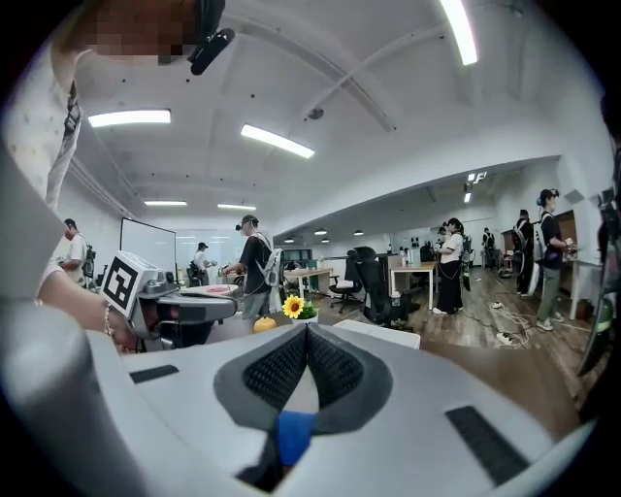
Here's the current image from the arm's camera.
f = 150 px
**i need the depth for the spot at (375, 317)
Use cm. Return JSON.**
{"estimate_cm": 136}

**If I drew a straight line from the spot at (350, 162) to the spot at (327, 166), how long would it be (cm)? Return JSON.**
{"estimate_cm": 69}

**Which would the camera see as farther away: the spot at (435, 327) or the spot at (327, 166)? Return JSON.**
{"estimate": "spot at (327, 166)"}

**Which is nearer to us in this shot, the spot at (389, 149) or the spot at (350, 162)? Return JSON.**
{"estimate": "spot at (389, 149)"}

